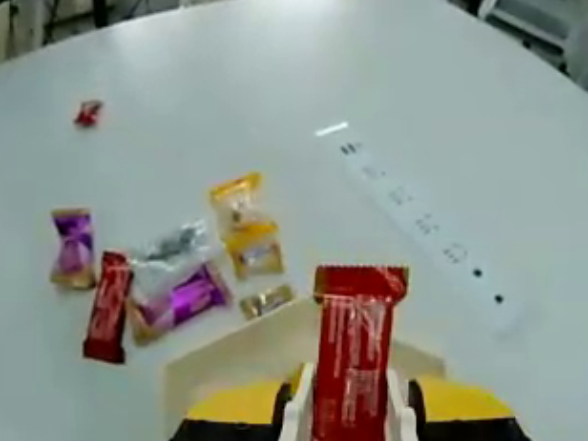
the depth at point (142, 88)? Its depth is about 50.2 centimetres.
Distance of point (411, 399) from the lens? Estimated at 9.7 centimetres.
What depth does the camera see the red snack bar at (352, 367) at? The red snack bar at (352, 367) sits about 13.4 centimetres away.
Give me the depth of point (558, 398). Close to 27.2 centimetres.
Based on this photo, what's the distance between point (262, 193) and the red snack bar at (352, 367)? Just about 28.1 centimetres.
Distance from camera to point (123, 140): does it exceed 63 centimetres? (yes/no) no
